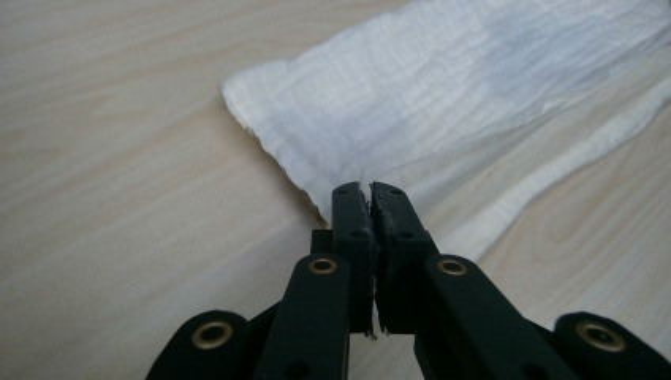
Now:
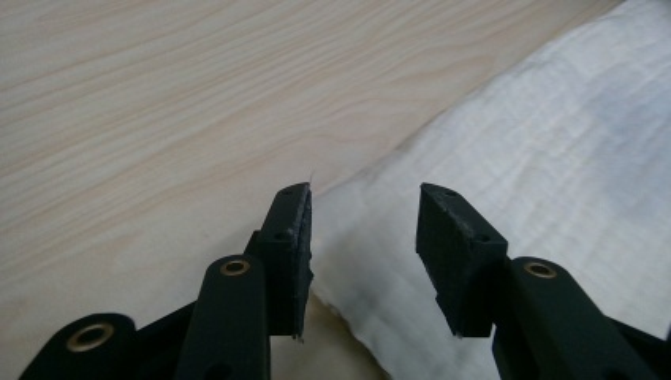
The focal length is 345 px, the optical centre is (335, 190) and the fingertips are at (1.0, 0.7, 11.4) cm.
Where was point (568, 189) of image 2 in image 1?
[457, 77]
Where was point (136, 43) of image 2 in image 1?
out of view
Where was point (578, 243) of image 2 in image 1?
[454, 110]
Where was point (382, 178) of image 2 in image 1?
[303, 54]
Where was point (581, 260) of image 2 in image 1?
[455, 122]
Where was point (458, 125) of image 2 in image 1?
[372, 27]
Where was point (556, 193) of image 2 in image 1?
[446, 79]
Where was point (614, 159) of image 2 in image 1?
[500, 61]
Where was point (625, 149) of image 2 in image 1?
[511, 56]
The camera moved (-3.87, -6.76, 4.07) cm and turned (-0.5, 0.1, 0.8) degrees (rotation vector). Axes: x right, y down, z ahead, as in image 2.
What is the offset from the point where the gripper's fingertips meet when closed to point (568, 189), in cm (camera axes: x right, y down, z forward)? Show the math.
Same point in image 1: (457, 77)
Lens distortion: small
With the camera's turn undone = (457, 77) rotated by (0.5, -0.1, -0.8) degrees = (455, 72)
Shift in y = 72 − 189 = -117 px
Pixels from centre = 72 − 190 = -118 px
Depth = (focal length × move down − pixels from centre × move ahead) / shift = (345 × (-6.76) − (-118) × 4.07) / (-117) = (-2332.2 − (-480.26)) / (-117) = -1851.94 / (-117) = 15.8 cm
Right of the camera = (x − centre x) × depth / focal length = (568 − 335) × 15.8 / 345 = 10.7 cm
Down from the camera = (y − centre y) × depth / focal length = (189 − 190) × 15.8 / 345 = 0.0 cm
Offset = (right, down, depth) − fingertips = (10.7, 0.0, 15.8) − (1.0, 0.7, 11.4) = (9.7, -0.7, 4.4) cm
Between the fingers? no
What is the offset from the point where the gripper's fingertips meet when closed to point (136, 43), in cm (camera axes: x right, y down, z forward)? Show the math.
Same point in image 1: out of view, so can't triangulate
Depth by eye ≈ 19.4 cm
Right of the camera ≈ -11.3 cm
Down from the camera ≈ -8.4 cm
Offset = (right, down, depth) − fingertips = (-11.3, -8.4, 19.4) − (1.0, 0.7, 11.4) = (-12.3, -9.1, 8.0) cm
Between the fingers? no
